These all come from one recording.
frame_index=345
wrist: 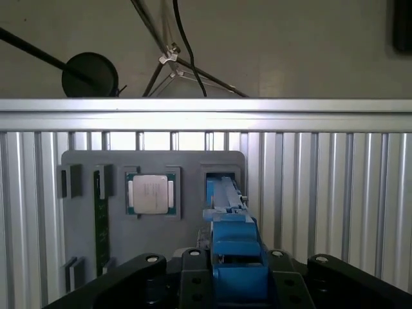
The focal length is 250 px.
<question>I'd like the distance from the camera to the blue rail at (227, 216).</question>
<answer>12.1 centimetres.</answer>
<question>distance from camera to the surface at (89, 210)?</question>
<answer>About 28.5 centimetres from the camera.</answer>
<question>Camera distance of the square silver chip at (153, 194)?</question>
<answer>It's roughly 26.9 centimetres from the lens.</answer>
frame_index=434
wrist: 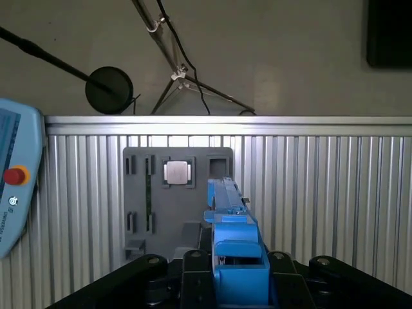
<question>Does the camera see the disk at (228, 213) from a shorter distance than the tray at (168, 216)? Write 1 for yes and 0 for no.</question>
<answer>1</answer>
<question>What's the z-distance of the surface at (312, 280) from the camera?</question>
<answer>I'd estimate 9.8 centimetres.</answer>
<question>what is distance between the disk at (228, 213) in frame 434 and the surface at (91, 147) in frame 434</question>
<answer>Looks like 43.1 centimetres.</answer>
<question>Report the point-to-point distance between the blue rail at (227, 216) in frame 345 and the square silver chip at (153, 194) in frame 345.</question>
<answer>Looks like 16.3 centimetres.</answer>
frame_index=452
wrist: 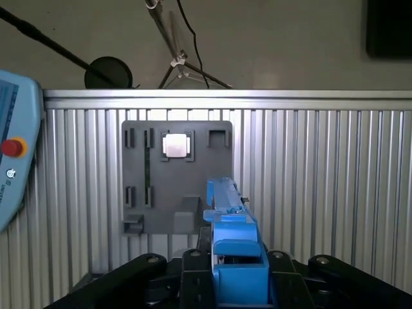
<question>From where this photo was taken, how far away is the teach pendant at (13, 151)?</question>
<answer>It's about 42.7 centimetres away.</answer>
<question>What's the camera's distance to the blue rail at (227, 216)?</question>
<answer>11.5 centimetres or so.</answer>
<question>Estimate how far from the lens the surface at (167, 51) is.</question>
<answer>Roughly 126.8 centimetres.</answer>
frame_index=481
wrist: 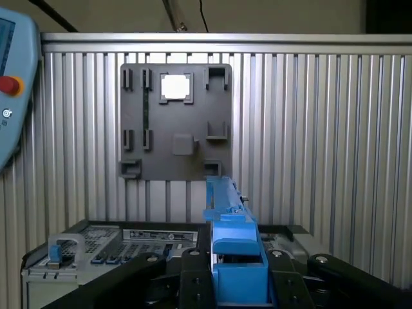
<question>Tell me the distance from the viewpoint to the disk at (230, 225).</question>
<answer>Estimated at 10.6 centimetres.</answer>
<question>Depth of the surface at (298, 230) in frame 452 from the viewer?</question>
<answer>It's roughly 48.5 centimetres from the lens.</answer>
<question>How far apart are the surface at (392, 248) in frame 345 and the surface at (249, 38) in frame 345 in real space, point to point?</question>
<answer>Straight line: 99.6 centimetres.</answer>
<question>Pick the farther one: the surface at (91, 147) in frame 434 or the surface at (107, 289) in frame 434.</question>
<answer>The surface at (91, 147) in frame 434.</answer>
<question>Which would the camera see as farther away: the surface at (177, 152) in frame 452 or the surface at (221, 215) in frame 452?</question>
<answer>Farther: the surface at (177, 152) in frame 452</answer>
